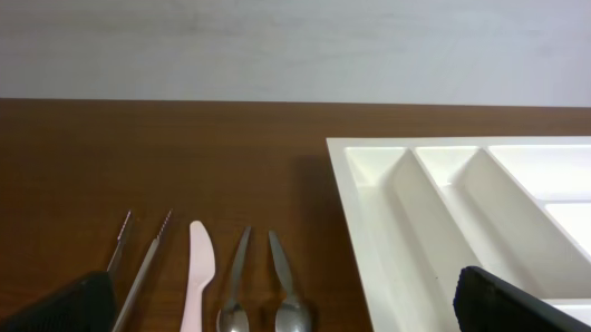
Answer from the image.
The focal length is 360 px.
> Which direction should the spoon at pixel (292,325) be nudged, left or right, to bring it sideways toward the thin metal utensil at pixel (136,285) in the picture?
left
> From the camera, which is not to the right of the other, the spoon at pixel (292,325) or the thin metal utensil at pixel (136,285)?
the thin metal utensil
